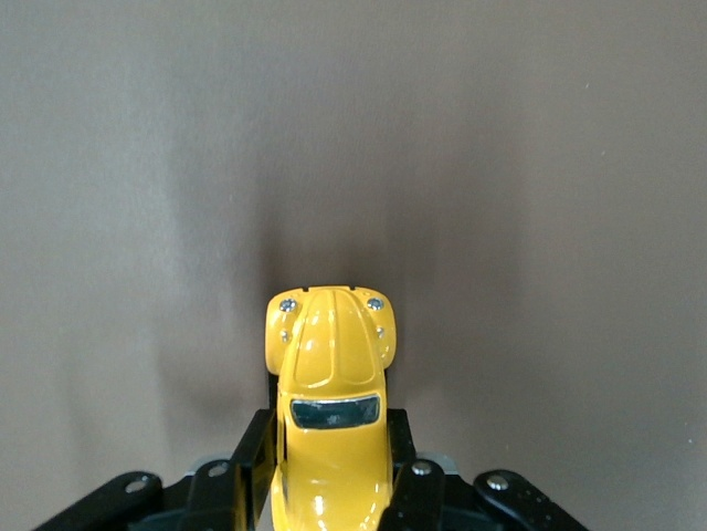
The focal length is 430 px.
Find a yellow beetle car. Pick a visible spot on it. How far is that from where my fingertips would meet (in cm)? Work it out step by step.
Where the fingertips would meet: pixel (330, 432), depth: about 16.4 cm
Yellow beetle car: pixel (329, 416), depth: about 12.9 cm
Forward = object depth - fingertip depth = 12.9 - 16.4 = -3.5 cm
Right of the fingertips: about 0.2 cm
Down from the fingertips: about -1.8 cm
Total distance = sqrt(forward^2 + right^2 + down^2) = sqrt((-3.5)^2 + 0.2^2 + (-1.8)^2) = 3.9 cm
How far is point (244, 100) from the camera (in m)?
0.152
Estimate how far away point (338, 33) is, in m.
0.154
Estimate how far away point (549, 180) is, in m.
0.174
